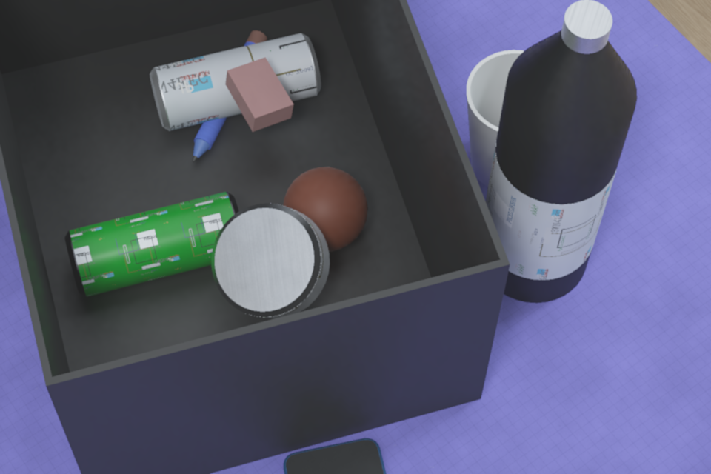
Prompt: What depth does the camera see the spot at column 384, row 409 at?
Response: Around 45.2 inches.

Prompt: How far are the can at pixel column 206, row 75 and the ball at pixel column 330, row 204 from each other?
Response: Around 6.4 inches.

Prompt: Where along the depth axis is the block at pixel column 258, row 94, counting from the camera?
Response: Around 48.5 inches.

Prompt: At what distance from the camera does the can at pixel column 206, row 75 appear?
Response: Around 49.7 inches.

